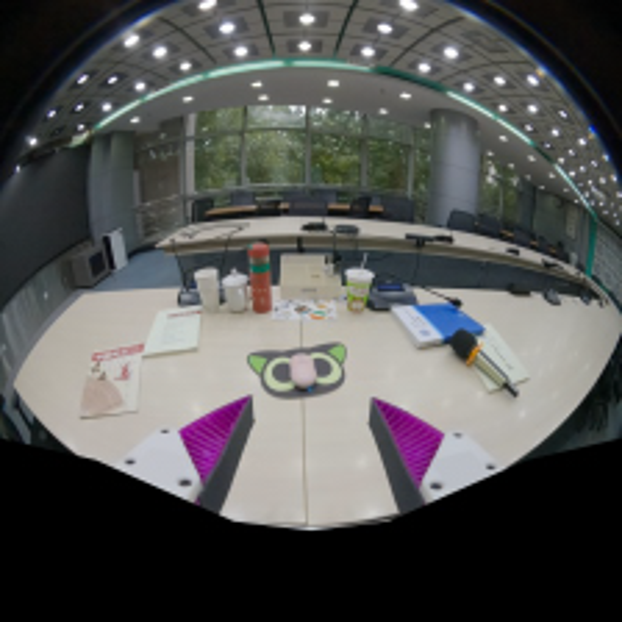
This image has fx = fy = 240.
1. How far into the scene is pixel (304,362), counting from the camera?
Approx. 22 in.
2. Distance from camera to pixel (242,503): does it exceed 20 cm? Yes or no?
Yes.
